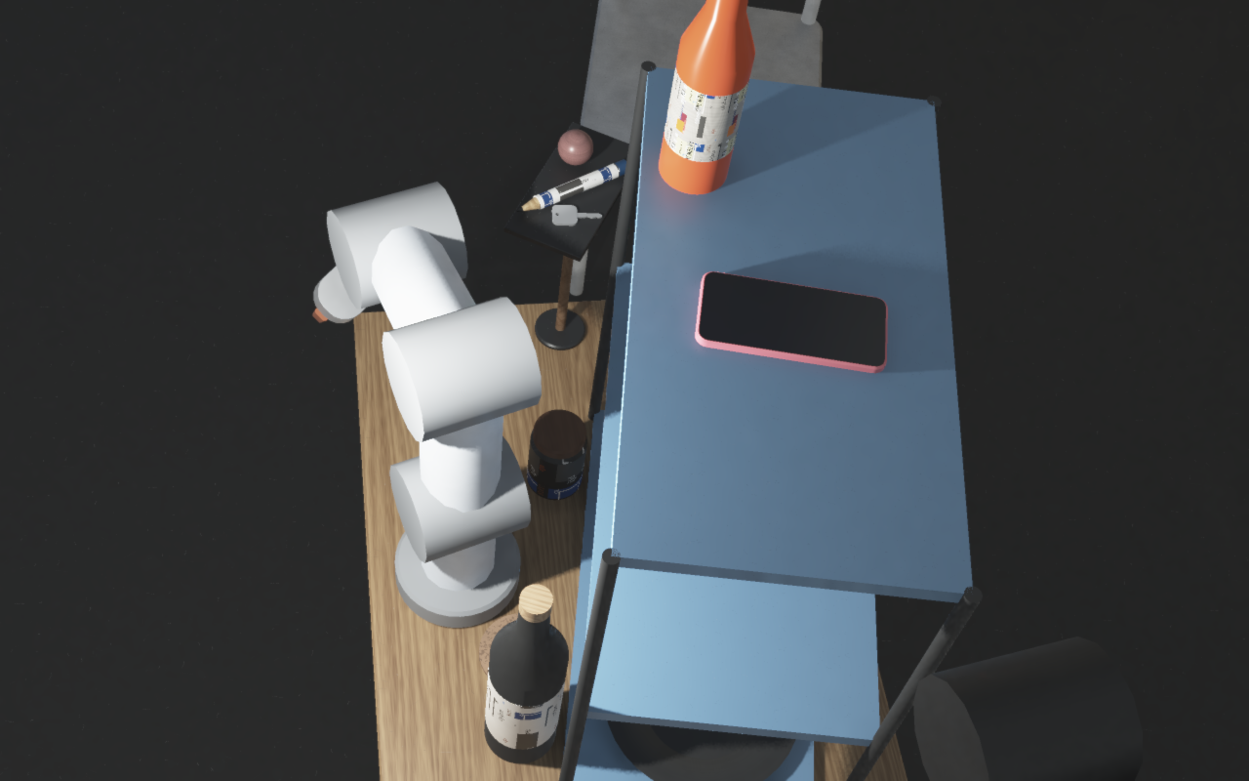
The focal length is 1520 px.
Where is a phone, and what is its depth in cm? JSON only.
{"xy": [792, 322], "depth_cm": 121.1}
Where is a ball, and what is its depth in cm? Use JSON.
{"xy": [575, 146], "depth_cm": 167.7}
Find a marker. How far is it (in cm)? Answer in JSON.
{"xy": [576, 186], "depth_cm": 167.1}
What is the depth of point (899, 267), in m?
1.267
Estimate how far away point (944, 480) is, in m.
1.149
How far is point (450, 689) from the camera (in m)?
1.619
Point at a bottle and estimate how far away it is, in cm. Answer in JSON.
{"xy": [526, 680], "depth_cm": 142.2}
